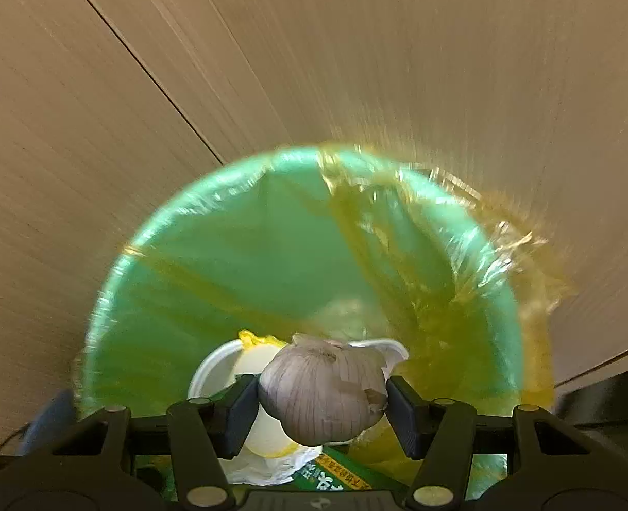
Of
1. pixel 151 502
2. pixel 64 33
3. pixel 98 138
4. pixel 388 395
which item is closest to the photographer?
pixel 151 502

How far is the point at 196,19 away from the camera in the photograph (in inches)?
8.88

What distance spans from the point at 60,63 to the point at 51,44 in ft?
0.052

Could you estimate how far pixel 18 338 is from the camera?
273 mm

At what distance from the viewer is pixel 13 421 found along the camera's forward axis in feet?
0.982

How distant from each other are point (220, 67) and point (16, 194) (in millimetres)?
180

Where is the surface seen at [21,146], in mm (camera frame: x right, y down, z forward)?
(-202, -81, 202)

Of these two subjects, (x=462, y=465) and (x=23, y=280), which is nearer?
(x=462, y=465)

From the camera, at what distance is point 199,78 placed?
0.276m

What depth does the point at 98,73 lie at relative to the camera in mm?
219

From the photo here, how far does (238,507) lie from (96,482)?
2.6 cm

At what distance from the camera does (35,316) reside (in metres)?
0.279

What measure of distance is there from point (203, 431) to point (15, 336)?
1.044 feet

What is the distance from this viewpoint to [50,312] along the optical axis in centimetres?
29.1

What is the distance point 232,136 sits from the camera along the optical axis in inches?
13.02

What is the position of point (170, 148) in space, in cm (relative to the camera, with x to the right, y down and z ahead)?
(-12.0, -9.2, 30.1)

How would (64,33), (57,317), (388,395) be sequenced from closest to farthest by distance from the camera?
(388,395) < (64,33) < (57,317)

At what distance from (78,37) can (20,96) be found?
0.177 feet

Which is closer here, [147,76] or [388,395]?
[388,395]

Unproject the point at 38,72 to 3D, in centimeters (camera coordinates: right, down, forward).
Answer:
(-18.0, -12.5, 18.4)

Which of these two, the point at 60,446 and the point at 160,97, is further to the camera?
the point at 160,97

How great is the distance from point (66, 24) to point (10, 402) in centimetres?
36.0

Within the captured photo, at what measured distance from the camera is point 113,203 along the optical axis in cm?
29.0
